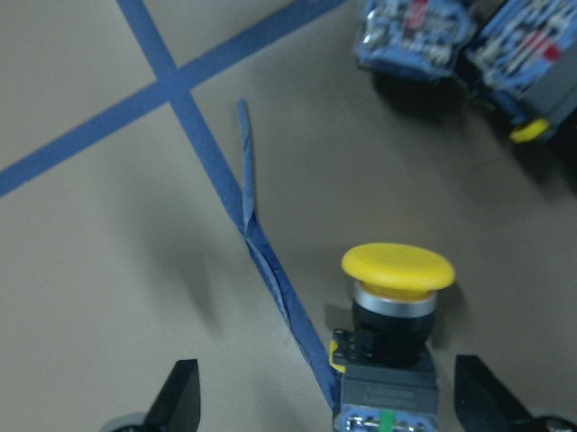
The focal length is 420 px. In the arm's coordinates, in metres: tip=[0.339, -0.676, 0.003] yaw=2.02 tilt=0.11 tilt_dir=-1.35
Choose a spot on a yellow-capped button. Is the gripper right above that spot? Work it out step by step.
Yellow-capped button: pixel (391, 269)
Spot straight below the gripper: (325, 345)
Offset right in the image ≈ 0.024 m
Offset up in the image ≈ 0.041 m
Image right, in the arm's axes = (cos(yaw), sin(yaw)) = (cos(2.02), sin(2.02)) = (-0.434, 0.901)
Image up, in the arm's axes = (-sin(yaw), cos(yaw)) = (-0.901, -0.434)
Move = offset right × image right + offset up × image up = 0.024 × (-0.434, 0.901) + 0.041 × (-0.901, -0.434) = (-0.047, 0.004) m
Goal = tip + move = (0.339, -0.676) + (-0.047, 0.004) = (0.292, -0.672) m
Length of the move = √((-0.047)² + 0.004²) = 0.047 m
Lined up (within 0.02 m)? 0.047 ≥ 0.02, so no
